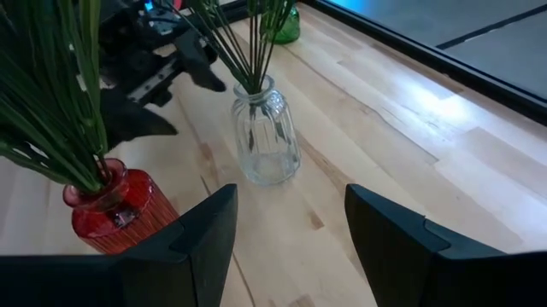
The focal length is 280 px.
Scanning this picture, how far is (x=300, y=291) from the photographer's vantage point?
0.23 metres

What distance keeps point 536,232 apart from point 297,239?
201 mm

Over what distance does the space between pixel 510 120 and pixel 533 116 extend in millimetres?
22

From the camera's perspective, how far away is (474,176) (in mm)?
275

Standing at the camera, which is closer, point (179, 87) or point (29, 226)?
point (29, 226)

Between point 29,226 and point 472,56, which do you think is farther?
point 472,56

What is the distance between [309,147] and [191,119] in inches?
7.13

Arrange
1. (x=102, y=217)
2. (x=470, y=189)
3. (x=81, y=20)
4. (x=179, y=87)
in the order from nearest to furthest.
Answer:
(x=81, y=20) < (x=102, y=217) < (x=470, y=189) < (x=179, y=87)

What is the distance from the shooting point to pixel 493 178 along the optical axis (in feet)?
0.89

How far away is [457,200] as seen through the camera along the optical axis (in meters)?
0.26

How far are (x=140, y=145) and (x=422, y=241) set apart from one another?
384 mm

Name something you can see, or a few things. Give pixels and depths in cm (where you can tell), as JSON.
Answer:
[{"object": "clear glass vase", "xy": [267, 141]}, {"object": "red vase", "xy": [115, 209], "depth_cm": 16.0}]

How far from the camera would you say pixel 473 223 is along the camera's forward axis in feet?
0.80

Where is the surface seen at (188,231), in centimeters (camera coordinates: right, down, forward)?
(-2.0, 2.0, 6.7)

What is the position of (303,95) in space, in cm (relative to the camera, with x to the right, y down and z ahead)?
(4.6, -8.0, 40.5)

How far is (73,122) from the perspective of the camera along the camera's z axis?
0.12 m

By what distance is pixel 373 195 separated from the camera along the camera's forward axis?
0.09 metres

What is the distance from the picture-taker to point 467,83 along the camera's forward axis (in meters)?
0.37
